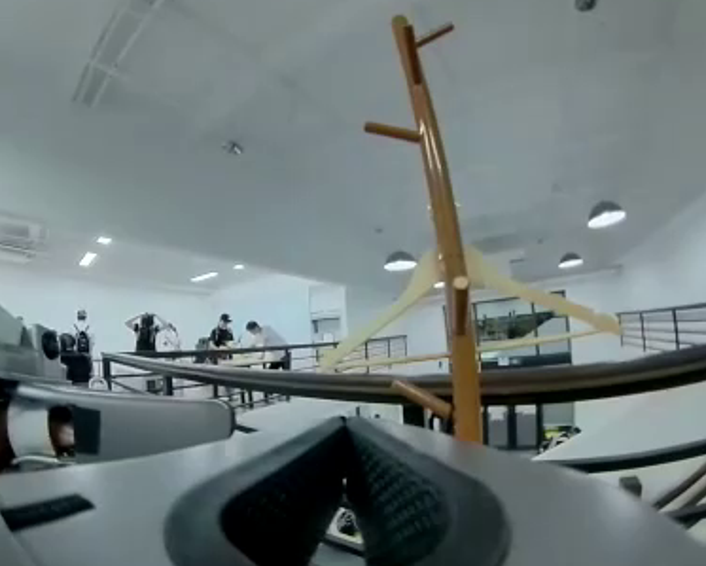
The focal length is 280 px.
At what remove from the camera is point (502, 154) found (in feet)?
11.081

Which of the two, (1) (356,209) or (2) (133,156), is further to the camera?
(1) (356,209)

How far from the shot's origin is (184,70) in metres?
2.010

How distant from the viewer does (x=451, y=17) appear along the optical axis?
72.65 inches

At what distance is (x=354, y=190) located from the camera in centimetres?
405.7

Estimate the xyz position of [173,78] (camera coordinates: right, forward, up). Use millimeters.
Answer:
(-1682, 2043, 1908)

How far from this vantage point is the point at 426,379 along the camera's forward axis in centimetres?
66.8

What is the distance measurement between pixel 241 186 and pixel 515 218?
15.294ft

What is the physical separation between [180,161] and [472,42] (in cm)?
346.1

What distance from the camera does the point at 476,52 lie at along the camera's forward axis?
2.138m

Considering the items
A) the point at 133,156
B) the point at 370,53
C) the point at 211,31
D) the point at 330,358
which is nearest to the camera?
the point at 330,358

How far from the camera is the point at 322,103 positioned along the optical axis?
265.8cm

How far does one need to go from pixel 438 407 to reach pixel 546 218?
564.6 cm

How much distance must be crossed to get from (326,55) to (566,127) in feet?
9.618

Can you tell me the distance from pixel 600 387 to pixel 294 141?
136.92 inches

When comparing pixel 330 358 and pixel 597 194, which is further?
pixel 597 194

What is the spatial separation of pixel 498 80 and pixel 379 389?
3.257m

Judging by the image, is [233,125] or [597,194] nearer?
[233,125]

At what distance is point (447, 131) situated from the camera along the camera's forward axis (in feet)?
10.353

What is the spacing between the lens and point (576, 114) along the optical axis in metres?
2.536

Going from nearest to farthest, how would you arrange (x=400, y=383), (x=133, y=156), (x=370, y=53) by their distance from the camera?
(x=400, y=383), (x=370, y=53), (x=133, y=156)

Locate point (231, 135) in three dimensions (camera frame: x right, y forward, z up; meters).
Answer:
(-1.387, 2.888, 1.689)

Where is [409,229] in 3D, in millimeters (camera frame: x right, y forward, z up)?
(1041, 5097, 968)
